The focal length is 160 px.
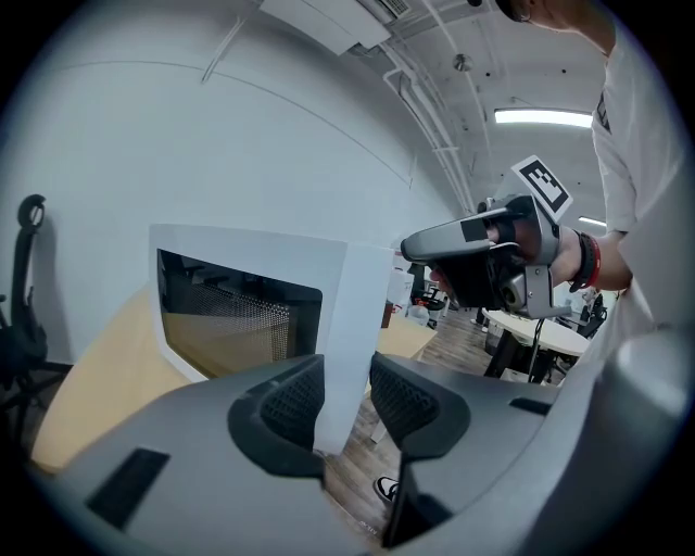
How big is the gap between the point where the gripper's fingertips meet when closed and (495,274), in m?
0.166

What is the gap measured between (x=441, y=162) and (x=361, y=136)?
1.821 metres

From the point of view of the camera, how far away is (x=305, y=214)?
131.4 centimetres

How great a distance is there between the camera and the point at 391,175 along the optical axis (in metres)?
1.990

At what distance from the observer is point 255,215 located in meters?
1.045

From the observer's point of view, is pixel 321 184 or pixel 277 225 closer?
pixel 277 225

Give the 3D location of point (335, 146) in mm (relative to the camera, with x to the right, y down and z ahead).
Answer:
(-109, -1237, 1333)

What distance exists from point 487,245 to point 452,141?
10.285ft

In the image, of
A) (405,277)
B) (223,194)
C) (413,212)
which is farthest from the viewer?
(413,212)

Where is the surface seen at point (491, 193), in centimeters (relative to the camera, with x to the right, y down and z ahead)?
(470.9, -266.0, 399.7)

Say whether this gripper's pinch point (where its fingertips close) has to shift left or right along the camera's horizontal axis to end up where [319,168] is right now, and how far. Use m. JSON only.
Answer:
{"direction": "left", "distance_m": 0.243}

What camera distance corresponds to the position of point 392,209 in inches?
84.49

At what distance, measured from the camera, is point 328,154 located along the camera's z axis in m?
1.315

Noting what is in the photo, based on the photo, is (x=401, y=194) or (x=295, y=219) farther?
(x=401, y=194)

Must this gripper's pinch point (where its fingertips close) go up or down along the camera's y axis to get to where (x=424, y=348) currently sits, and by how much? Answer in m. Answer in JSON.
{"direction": "down", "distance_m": 0.211}

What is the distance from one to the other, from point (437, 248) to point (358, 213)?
1.729 metres

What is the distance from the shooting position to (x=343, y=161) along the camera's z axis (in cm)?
144.4

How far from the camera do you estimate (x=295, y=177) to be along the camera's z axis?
3.859ft

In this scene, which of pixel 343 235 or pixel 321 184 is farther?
pixel 343 235

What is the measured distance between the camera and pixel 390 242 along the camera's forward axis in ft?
7.422

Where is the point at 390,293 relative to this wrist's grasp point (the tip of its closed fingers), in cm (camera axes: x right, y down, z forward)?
(61.3, 20.6, 216.6)

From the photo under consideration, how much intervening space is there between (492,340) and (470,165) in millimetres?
4126

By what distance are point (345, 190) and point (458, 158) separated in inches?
92.31

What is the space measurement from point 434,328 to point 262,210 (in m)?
3.020

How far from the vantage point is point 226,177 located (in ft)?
2.762

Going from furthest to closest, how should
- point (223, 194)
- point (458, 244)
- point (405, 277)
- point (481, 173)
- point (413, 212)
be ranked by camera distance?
point (481, 173)
point (413, 212)
point (405, 277)
point (223, 194)
point (458, 244)

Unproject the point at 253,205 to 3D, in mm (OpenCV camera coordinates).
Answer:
(-652, -490, 1017)
